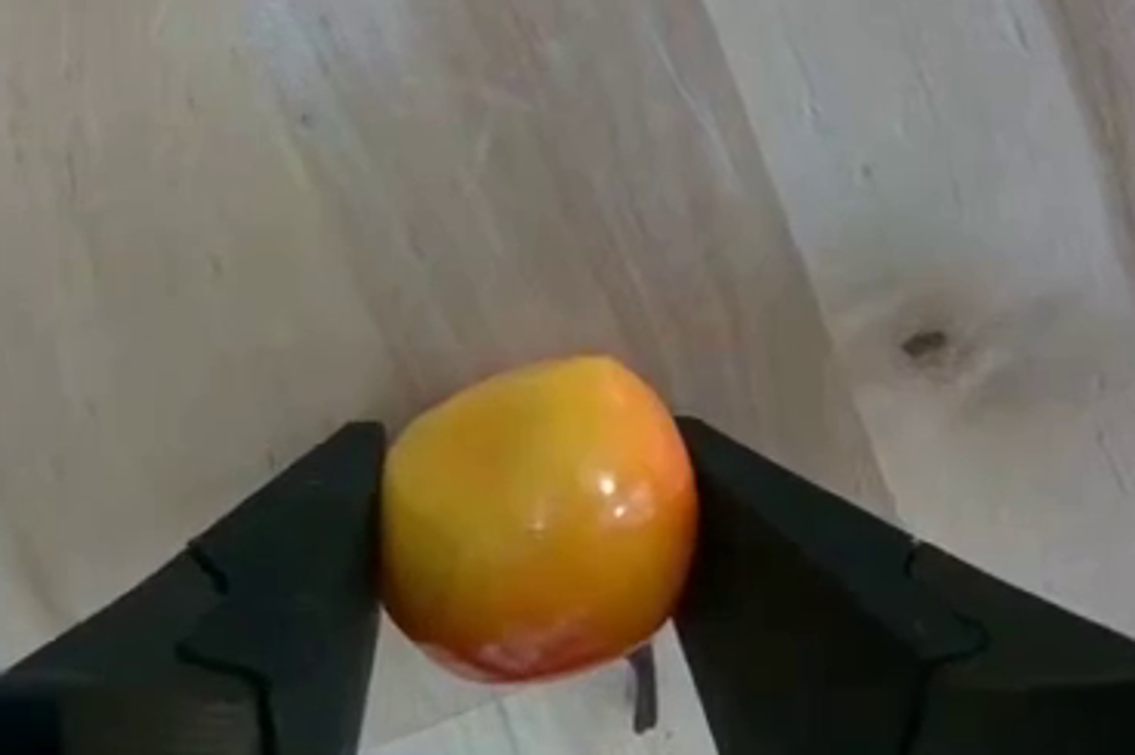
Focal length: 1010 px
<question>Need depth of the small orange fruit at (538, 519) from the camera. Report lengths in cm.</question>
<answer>The camera is 8.3 centimeters from the small orange fruit at (538, 519).</answer>
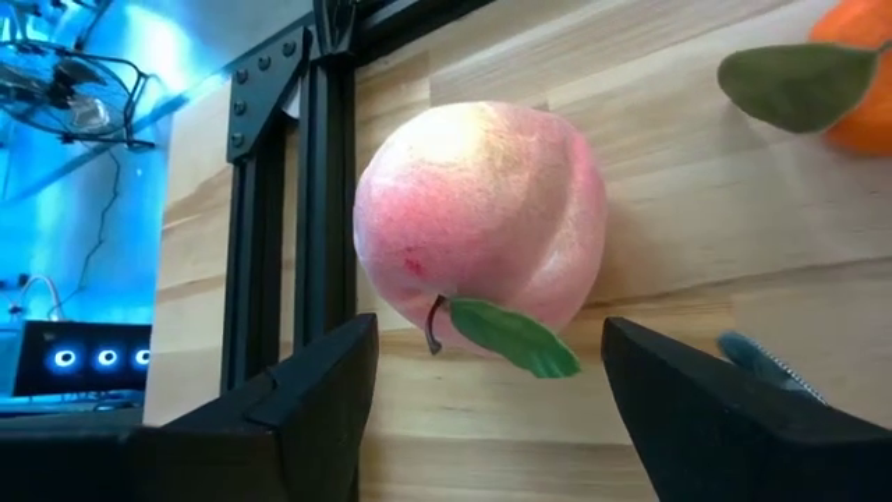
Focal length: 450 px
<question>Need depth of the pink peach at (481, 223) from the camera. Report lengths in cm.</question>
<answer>The camera is 11.0 centimeters from the pink peach at (481, 223).</answer>
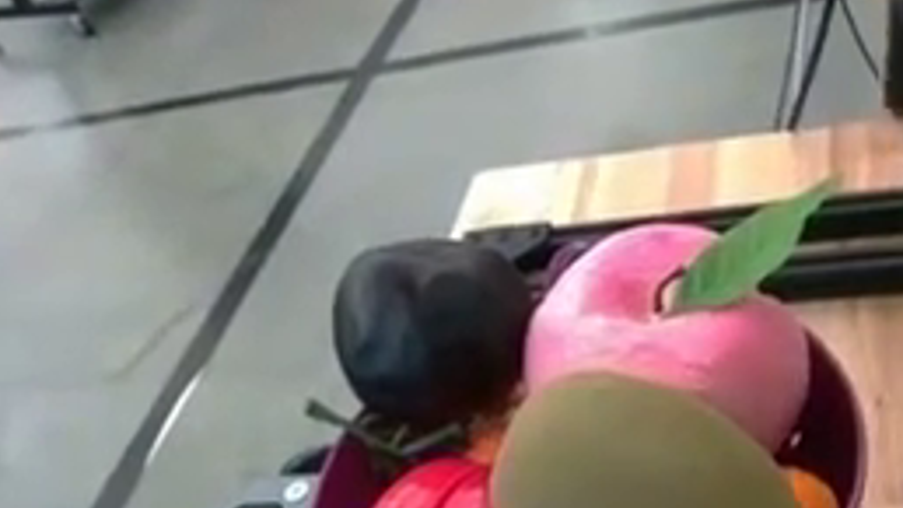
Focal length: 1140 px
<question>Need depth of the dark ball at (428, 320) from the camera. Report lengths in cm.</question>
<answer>The camera is 30.4 centimeters from the dark ball at (428, 320).</answer>
